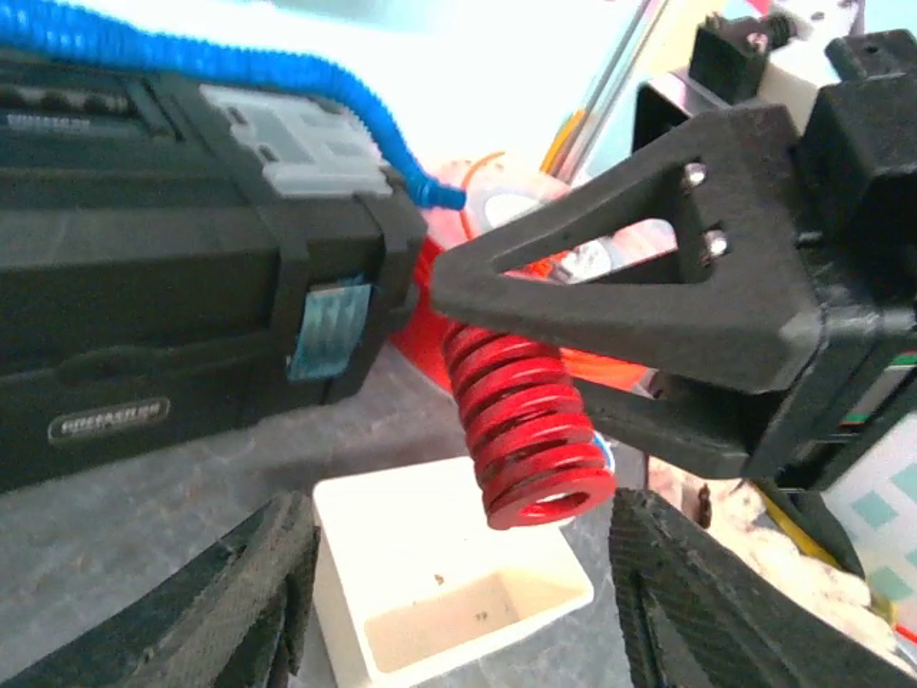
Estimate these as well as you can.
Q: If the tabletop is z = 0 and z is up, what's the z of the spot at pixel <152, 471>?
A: 0.0 inches
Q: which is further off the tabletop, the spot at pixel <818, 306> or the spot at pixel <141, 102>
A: the spot at pixel <818, 306>
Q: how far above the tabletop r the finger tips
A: 10.2 inches
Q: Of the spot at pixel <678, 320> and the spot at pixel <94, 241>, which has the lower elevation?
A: the spot at pixel <94, 241>
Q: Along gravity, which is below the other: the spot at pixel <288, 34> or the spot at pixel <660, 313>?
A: the spot at pixel <288, 34>
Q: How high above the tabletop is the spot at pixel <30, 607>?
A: 0.0 inches
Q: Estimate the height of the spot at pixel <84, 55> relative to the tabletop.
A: 7.6 inches
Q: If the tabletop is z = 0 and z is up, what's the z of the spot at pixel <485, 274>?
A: 10.9 inches
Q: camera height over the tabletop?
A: 13.4 inches
